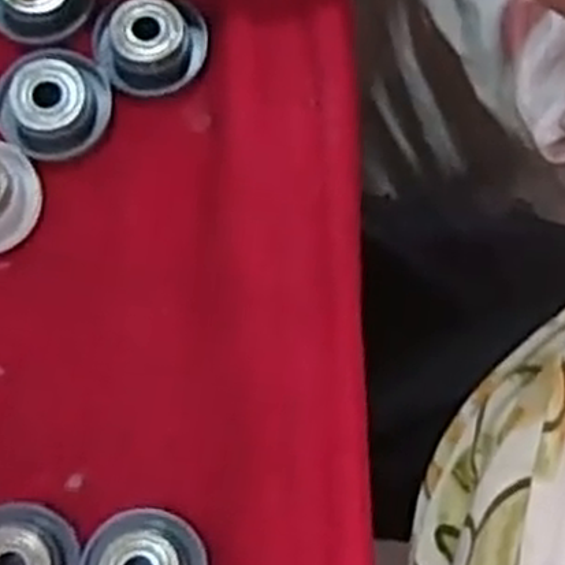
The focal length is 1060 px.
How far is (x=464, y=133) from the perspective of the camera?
0.692m

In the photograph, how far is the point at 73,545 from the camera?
29.0 cm

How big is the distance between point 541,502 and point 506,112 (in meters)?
0.336

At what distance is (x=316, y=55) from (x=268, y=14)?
0.020 m

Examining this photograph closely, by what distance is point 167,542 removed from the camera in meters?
0.286

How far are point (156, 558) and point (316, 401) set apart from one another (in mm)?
61

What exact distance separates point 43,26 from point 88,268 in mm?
75

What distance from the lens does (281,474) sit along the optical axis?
29.5 cm

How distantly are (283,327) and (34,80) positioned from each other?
0.102 m

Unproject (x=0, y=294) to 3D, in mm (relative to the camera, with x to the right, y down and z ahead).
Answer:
(-81, 4, 313)

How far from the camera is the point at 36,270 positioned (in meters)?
0.313

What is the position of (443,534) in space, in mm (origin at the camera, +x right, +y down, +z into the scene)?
(64, 99, 410)

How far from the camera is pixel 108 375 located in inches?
11.96

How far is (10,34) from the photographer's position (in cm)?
32.5

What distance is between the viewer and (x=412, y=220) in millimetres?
541

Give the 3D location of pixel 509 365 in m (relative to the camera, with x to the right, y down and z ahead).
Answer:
(0.098, 0.036, 0.446)

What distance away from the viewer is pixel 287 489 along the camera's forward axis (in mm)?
294
